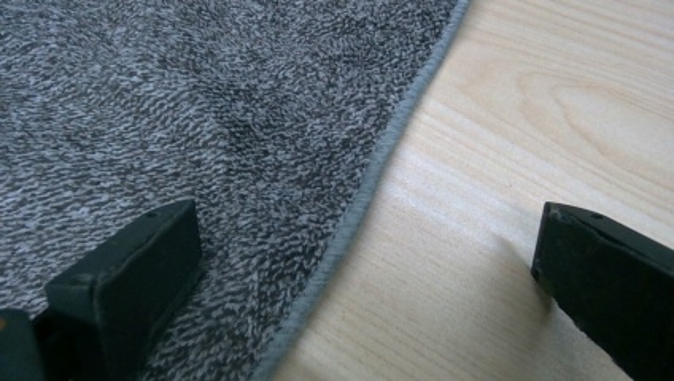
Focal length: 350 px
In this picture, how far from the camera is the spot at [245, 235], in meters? 0.087 meters.
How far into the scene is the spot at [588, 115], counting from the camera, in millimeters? 120 millimeters.
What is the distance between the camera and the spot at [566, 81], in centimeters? 12.7 centimeters.
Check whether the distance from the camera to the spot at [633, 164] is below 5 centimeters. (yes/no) No.
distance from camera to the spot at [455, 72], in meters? 0.129 meters.
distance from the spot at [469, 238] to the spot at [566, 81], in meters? 0.076 meters.
